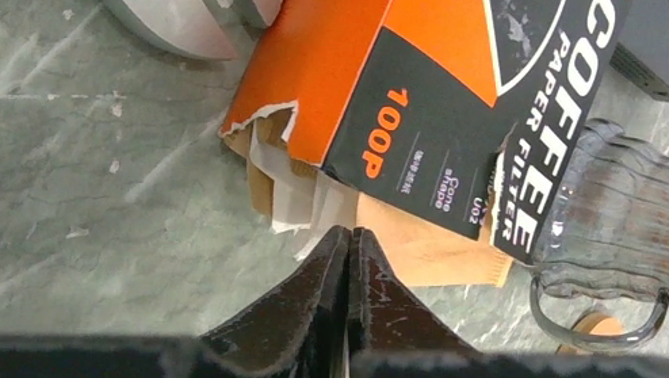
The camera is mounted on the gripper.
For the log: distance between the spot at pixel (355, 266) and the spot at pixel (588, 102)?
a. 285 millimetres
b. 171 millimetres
b

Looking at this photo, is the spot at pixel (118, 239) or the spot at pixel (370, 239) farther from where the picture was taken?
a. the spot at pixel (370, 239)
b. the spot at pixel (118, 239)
b

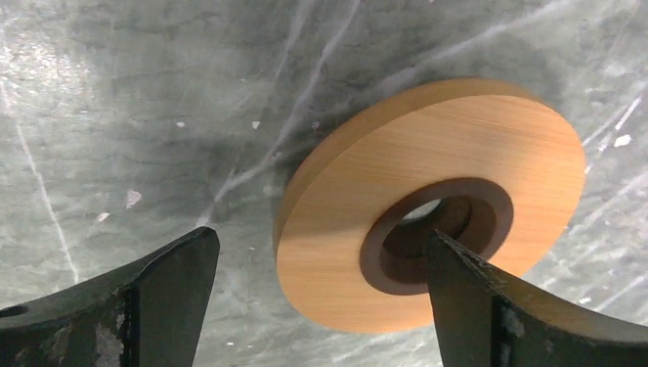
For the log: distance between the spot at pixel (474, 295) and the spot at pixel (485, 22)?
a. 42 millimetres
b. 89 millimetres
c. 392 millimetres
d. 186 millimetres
b

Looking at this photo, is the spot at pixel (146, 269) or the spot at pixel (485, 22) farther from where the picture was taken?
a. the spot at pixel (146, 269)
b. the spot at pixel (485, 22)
b

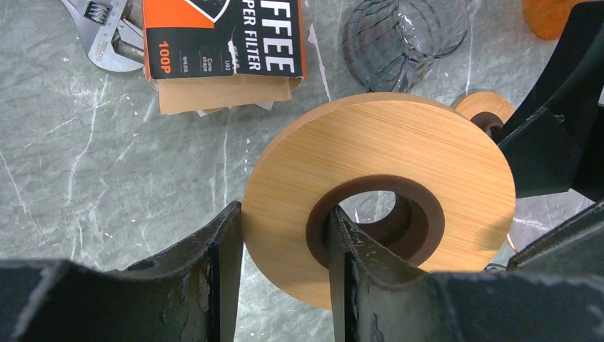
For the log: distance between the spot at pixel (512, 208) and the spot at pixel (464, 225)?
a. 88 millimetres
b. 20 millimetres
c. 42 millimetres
b

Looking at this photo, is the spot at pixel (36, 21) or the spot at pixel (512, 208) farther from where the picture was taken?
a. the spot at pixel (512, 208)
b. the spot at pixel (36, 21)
b

